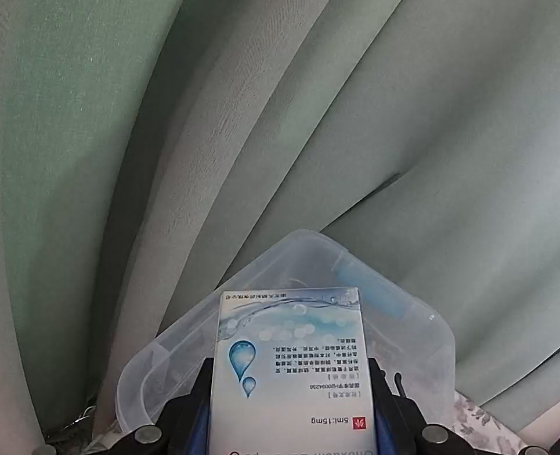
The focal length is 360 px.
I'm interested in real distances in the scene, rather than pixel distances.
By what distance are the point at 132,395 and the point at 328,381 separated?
123 mm

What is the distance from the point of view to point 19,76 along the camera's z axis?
0.492 feet

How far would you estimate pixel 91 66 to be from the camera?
0.19 metres

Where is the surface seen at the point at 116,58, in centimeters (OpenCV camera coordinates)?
(-10.7, -11.6, 20.0)

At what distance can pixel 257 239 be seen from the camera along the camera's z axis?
413 millimetres

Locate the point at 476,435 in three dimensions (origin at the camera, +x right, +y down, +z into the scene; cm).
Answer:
(32.6, 33.0, 44.3)

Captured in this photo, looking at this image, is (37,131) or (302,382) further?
(37,131)

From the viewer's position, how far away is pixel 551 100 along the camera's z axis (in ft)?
0.89

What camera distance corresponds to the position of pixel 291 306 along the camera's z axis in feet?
0.36

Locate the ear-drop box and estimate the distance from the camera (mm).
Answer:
(292, 400), 88 mm

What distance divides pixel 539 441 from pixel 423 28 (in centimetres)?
71.9

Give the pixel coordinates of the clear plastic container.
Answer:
[428, 342]

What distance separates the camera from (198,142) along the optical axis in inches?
10.37

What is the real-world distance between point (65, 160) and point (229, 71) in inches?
5.26

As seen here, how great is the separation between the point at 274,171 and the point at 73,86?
21.0 cm

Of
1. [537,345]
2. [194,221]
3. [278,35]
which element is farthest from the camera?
[537,345]

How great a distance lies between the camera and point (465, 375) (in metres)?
0.45

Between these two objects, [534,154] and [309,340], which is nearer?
[309,340]

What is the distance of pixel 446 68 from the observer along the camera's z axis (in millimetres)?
308
